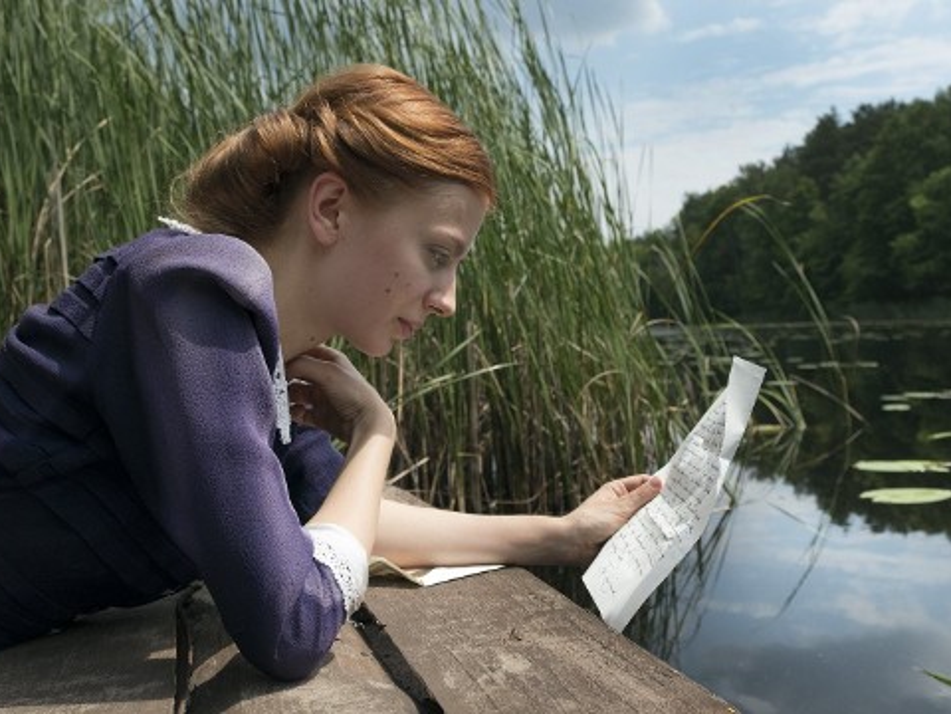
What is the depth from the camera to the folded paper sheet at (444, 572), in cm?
129.7
